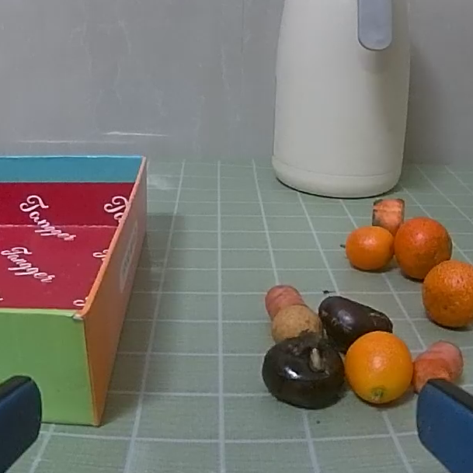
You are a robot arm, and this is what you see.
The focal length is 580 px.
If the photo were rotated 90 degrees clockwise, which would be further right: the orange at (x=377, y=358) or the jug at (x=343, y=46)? the jug
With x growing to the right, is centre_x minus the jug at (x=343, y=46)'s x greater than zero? no
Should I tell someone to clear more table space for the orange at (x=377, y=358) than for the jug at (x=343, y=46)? no
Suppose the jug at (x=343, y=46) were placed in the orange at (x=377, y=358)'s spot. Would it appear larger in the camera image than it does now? yes
